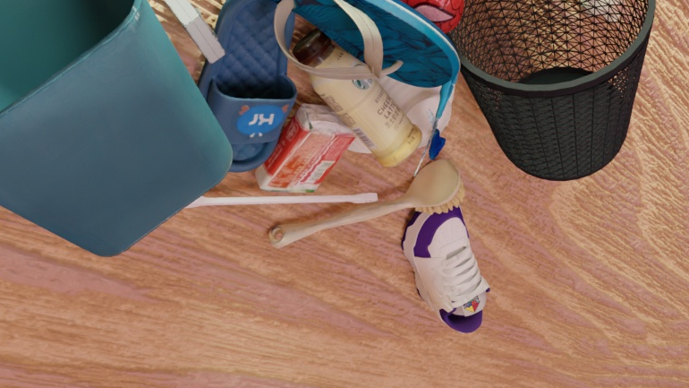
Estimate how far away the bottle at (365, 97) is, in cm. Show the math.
Opposite edges: (302, 37), (408, 156)
Real size across the line of sight ≈ 16.6 cm
Size in pixels = sqrt((408 - 302)^2 + (156 - 37)^2) = 159 px
Focal length ≈ 820 px
Distance from the camera = focal length * real size / size in pixels = 820 * 16.6 / 159 = 85.6 cm
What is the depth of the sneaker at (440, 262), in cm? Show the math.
Opposite edges: (424, 212), (468, 333)
Real size across the line of sight ≈ 18.1 cm
Size in pixels = sqrt((468 - 424)^2 + (333 - 212)^2) = 129 px
Distance from the camera = focal length * real size / size in pixels = 820 * 18.1 / 129 = 115.1 cm
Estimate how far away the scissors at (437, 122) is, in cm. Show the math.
Opposite edges: (453, 83), (416, 175)
Real size across the line of sight ≈ 10.7 cm
Size in pixels = sqrt((453 - 416)^2 + (175 - 83)^2) = 99 px
Distance from the camera = focal length * real size / size in pixels = 820 * 10.7 / 99 = 88.6 cm
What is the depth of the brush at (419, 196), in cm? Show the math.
Opposite edges: (275, 247), (459, 172)
Real size across the line of sight ≈ 25.0 cm
Size in pixels = sqrt((459 - 275)^2 + (247 - 172)^2) = 199 px
Distance from the camera = focal length * real size / size in pixels = 820 * 25.0 / 199 = 103.0 cm
